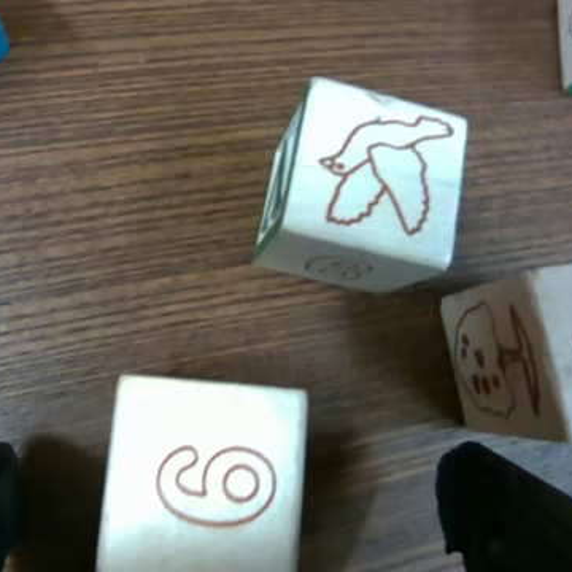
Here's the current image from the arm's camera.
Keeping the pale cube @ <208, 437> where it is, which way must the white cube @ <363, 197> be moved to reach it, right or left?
left
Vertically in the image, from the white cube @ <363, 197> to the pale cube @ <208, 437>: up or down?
down
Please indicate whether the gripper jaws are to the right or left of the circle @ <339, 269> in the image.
left
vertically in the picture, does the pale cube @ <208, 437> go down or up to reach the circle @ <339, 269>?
up
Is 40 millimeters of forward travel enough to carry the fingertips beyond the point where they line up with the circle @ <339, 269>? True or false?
true
